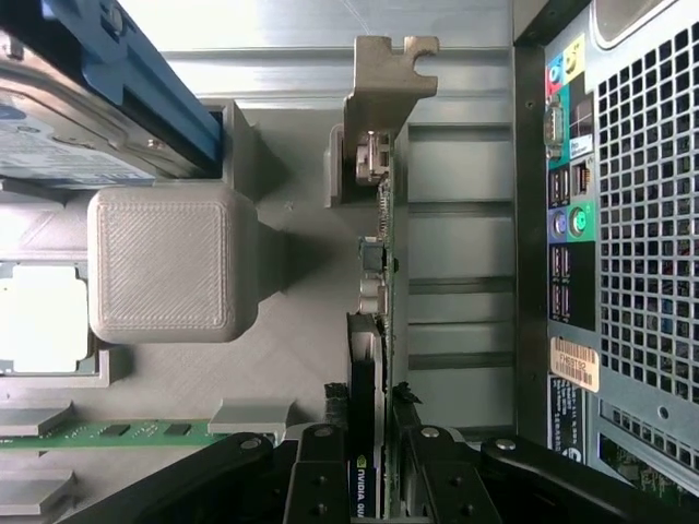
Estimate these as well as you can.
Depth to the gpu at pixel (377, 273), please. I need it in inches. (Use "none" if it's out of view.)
6.0 inches
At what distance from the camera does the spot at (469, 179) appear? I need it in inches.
8.8 inches
